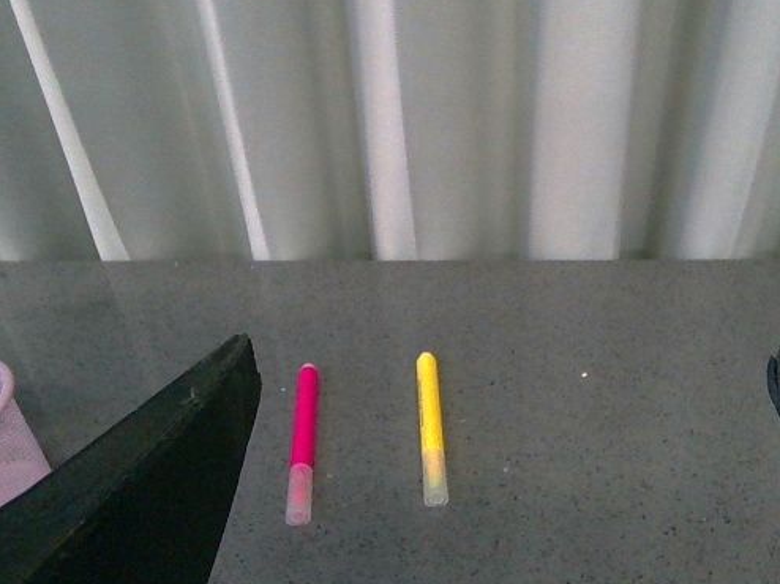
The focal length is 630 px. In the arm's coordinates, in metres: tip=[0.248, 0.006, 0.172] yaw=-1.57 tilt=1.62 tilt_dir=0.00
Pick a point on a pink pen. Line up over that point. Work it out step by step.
Pink pen: pixel (303, 433)
Going straight down, the gripper lands: below the image
Offset right in the image ≈ -0.121 m
Offset up in the image ≈ 0.242 m
Image right, in the arm's axes = (cos(yaw), sin(yaw)) = (cos(-1.57), sin(-1.57)) = (0.001, -1.000)
Image up, in the arm's axes = (-sin(yaw), cos(yaw)) = (1.000, 0.001)
Move = offset right · image right + offset up · image up = -0.121 · (0.001, -1.000) + 0.242 · (1.000, 0.001) = (0.242, 0.121) m
New position = tip + move = (0.248, 0.006) + (0.242, 0.121) = (0.490, 0.127) m
Distance to move = √(0.242² + 0.121²) = 0.271 m
Lined up before the move (within 0.02 m)? 0.271 ≥ 0.02, so no
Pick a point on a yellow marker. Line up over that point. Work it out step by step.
Yellow marker: pixel (430, 414)
Going straight down, the gripper lands: below the image
Offset right in the image ≈ -0.034 m
Offset up in the image ≈ 0.259 m
Image right, in the arm's axes = (cos(yaw), sin(yaw)) = (cos(-1.57), sin(-1.57)) = (0.001, -1.000)
Image up, in the arm's axes = (-sin(yaw), cos(yaw)) = (1.000, 0.001)
Move = offset right · image right + offset up · image up = -0.034 · (0.001, -1.000) + 0.259 · (1.000, 0.001) = (0.259, 0.034) m
New position = tip + move = (0.248, 0.006) + (0.259, 0.034) = (0.507, 0.040) m
Distance to move = √(0.259² + 0.034²) = 0.261 m
Lined up before the move (within 0.02 m)? 0.261 ≥ 0.02, so no
